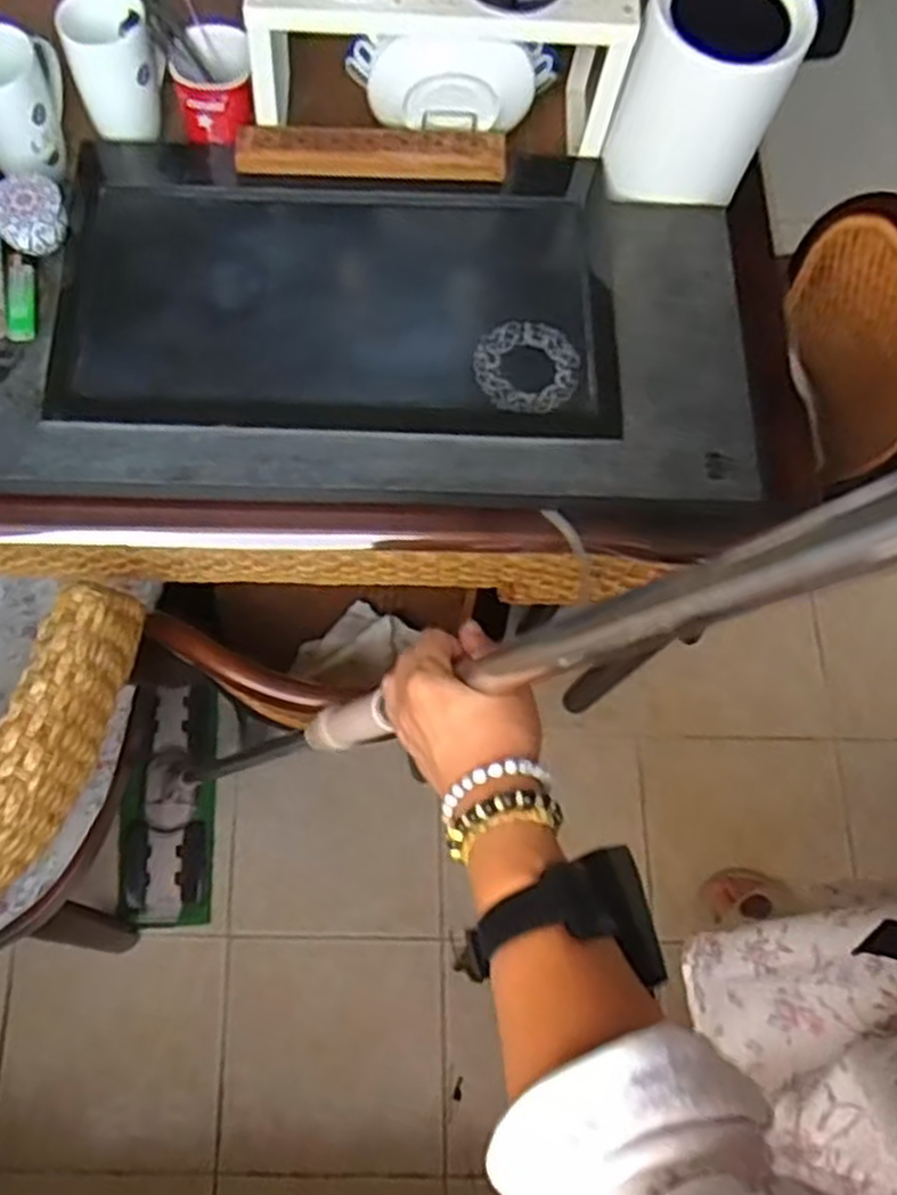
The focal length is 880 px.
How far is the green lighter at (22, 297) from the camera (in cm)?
75.6
